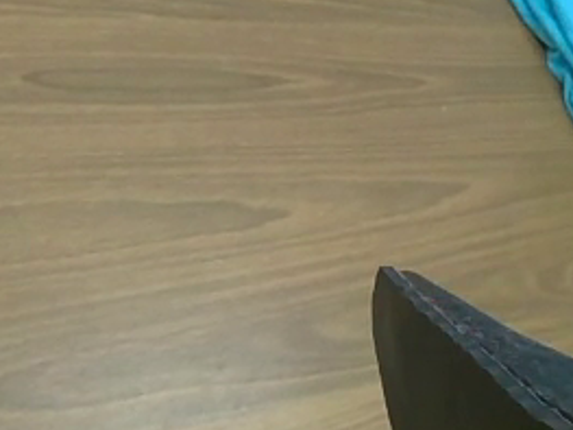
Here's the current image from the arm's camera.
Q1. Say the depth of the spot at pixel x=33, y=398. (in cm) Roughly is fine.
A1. Roughly 34 centimetres from the viewpoint.

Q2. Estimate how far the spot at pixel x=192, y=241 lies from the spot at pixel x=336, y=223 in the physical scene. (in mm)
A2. I'd say 89 millimetres.

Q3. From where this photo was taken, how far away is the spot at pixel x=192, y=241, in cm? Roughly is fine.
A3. Approximately 41 centimetres.

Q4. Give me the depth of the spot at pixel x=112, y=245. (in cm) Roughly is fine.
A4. Roughly 39 centimetres from the viewpoint.

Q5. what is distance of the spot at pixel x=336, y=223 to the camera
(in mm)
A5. 465 millimetres, roughly.

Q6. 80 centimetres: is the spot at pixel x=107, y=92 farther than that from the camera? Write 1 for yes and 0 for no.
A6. 0

